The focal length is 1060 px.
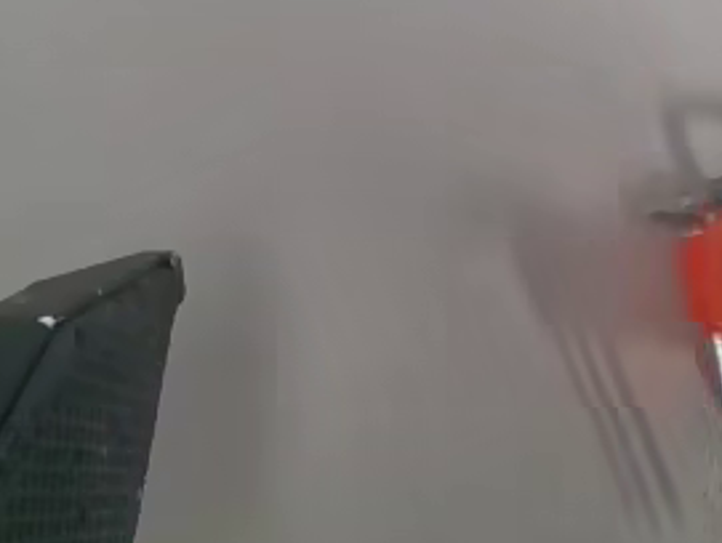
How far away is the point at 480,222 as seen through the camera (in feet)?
0.559

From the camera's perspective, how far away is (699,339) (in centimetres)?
18.1

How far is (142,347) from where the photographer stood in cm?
9.3

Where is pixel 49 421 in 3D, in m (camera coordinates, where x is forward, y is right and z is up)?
(0.073, -0.021, -0.010)

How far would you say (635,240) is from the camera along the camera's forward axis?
0.182 metres

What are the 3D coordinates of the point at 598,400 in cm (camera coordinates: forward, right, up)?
(16.7, 3.8, -2.1)

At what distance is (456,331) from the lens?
0.526 feet

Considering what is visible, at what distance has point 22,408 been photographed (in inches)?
2.79

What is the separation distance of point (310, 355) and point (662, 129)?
0.090 metres

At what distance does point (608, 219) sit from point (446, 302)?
1.52 inches

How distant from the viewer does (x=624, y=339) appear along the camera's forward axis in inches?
6.81

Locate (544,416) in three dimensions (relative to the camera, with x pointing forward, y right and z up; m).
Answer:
(0.161, 0.028, -0.022)

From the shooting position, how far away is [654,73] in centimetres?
20.1

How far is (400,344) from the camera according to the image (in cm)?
15.4
